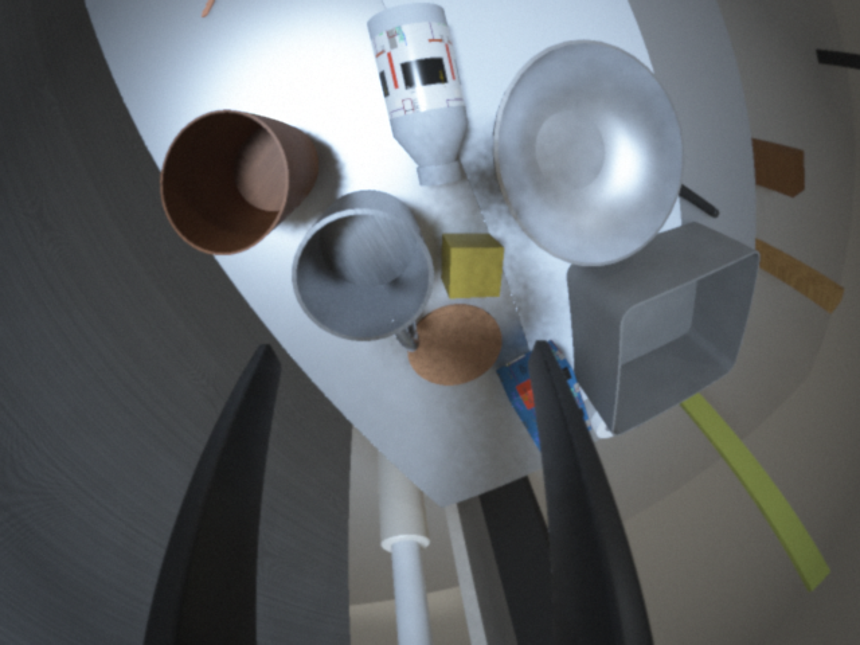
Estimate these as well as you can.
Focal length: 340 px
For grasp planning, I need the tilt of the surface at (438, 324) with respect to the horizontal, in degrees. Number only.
0
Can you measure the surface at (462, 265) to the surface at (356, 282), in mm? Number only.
93
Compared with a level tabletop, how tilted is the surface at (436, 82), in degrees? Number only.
13
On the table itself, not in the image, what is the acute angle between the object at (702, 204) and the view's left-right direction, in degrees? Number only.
13
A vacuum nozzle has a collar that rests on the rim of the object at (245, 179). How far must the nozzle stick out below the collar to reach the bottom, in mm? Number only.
97
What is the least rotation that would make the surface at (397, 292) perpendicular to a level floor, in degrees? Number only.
0
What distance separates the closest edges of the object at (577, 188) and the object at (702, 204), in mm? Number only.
44
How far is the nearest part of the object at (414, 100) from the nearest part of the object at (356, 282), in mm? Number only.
19
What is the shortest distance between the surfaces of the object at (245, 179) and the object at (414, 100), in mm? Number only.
56
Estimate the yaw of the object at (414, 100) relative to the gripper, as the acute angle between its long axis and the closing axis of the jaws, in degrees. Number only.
80
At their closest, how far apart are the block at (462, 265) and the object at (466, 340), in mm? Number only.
26
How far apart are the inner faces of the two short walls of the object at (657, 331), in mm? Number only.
191
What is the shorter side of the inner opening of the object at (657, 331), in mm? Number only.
159
